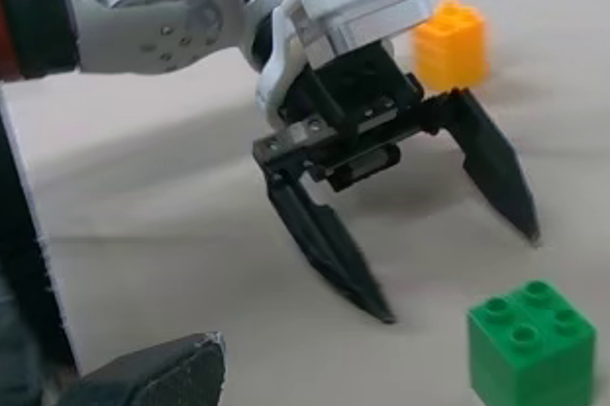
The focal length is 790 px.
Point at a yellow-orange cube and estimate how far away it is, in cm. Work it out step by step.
Pixel: (452, 61)
Opposite edges: (412, 47), (485, 43)
Span in pixels = √((485 − 412)² + (47 − 43)²) = 73 px
Real span ≈ 3.9 cm
Depth = focal length × real span / span in pixels = 790 × 3.9 / 73 = 42.2 cm
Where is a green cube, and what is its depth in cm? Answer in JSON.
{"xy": [530, 342], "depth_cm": 23.1}
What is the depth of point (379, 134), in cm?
32.4
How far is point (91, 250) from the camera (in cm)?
34.9
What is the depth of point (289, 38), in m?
0.28
